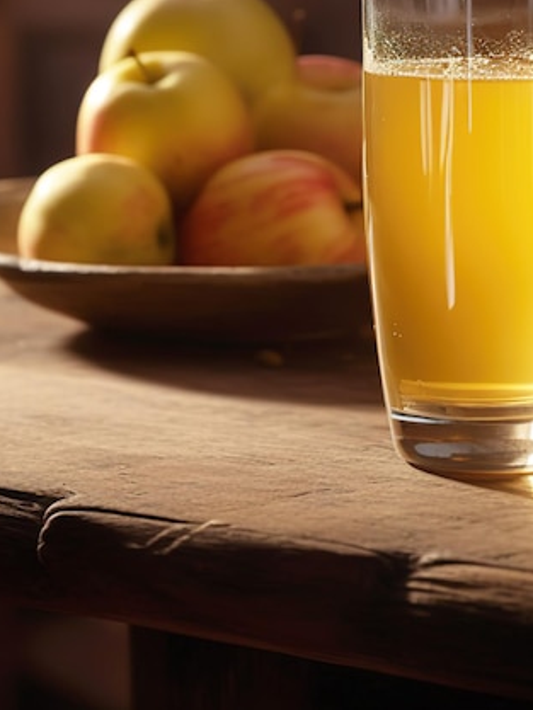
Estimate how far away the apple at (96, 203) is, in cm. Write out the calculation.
Opposite edges: (18, 218), (173, 218)
True size ≈ 5.8 cm
Apparent size = 173 − 18 = 155 px
Focal length ≈ 2610 px
Depth = focal length × true size / apparent size = 2610 × 5.8 / 155 = 97.7 cm
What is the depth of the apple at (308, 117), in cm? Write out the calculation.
Opposite edges: (356, 61), (356, 181)
True size ≈ 4.9 cm
Apparent size = 181 − 61 = 120 px
Depth = focal length × true size / apparent size = 2610 × 4.9 / 120 = 106.6 cm
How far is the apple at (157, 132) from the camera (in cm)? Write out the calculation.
Opposite edges: (97, 76), (241, 155)
True size ≈ 6.5 cm
Apparent size = √((241 − 97)² + (155 − 76)²) = 164 px
Depth = focal length × true size / apparent size = 2610 × 6.5 / 164 = 103.4 cm
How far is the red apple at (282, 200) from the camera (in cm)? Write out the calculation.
Opposite edges: (183, 222), (361, 217)
True size ≈ 6.7 cm
Apparent size = √((361 − 183)² + (222 − 217)²) = 178 px
Depth = focal length × true size / apparent size = 2610 × 6.7 / 178 = 98.2 cm
